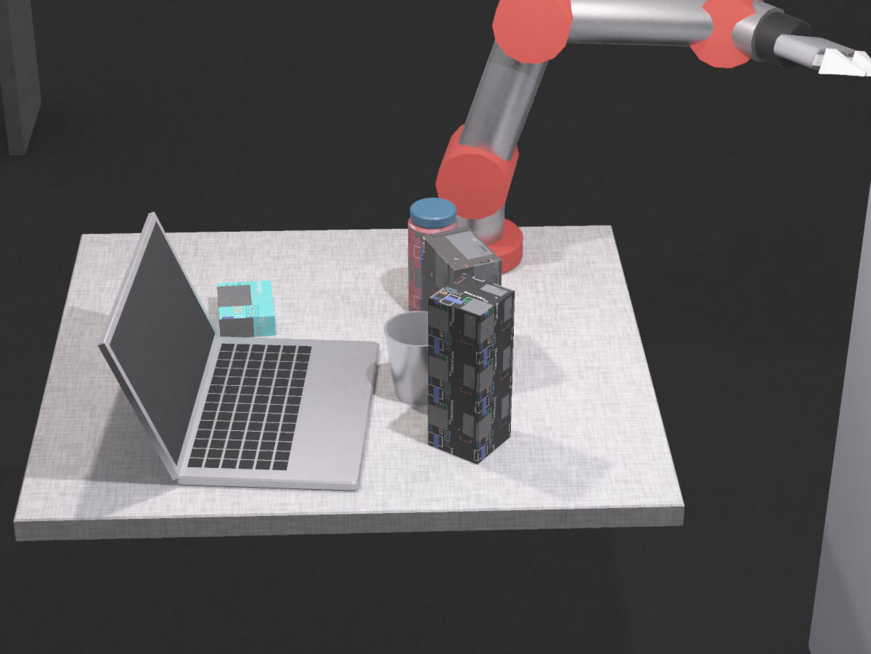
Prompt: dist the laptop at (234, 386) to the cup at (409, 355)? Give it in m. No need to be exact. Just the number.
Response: 0.2

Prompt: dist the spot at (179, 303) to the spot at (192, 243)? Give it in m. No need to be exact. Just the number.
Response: 0.3

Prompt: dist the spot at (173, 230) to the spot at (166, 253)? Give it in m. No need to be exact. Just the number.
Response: 2.0

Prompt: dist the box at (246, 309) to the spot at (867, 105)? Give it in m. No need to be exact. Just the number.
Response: 2.9

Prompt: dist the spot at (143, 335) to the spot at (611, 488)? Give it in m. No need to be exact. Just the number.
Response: 0.5

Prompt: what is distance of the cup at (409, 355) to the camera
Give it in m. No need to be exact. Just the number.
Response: 2.2

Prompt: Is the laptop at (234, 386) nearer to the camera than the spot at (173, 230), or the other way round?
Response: laptop at (234, 386)

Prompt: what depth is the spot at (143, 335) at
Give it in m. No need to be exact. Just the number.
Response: 2.2

